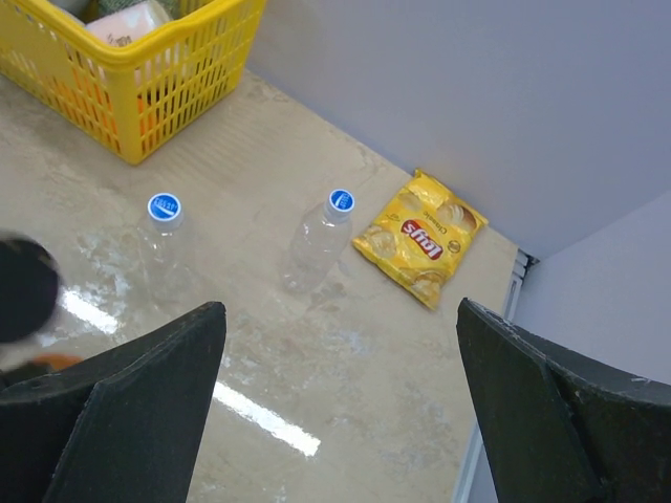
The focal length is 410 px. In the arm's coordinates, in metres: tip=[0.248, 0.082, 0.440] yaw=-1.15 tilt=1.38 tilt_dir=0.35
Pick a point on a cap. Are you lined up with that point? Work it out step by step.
Cap: pixel (164, 206)
Going straight down, the gripper lands at: (228, 426)
Offset right in the picture: about -0.100 m
Offset up in the picture: about 0.166 m
Picture right, in the arm's axes = (cos(yaw), sin(yaw)) = (cos(-1.15), sin(-1.15)) = (0.408, -0.913)
Picture up, in the arm's axes = (-sin(yaw), cos(yaw)) = (0.913, 0.408)
Move = offset right * picture right + offset up * picture up = -0.100 * (0.408, -0.913) + 0.166 * (0.913, 0.408) = (0.111, 0.159) m
New position = tip + move = (0.248, 0.082) + (0.111, 0.159) = (0.359, 0.241) m
Length of the move = sqrt(0.111^2 + 0.159^2) = 0.194 m
Lined up (within 0.02 m)? 0.194 >= 0.02, so no
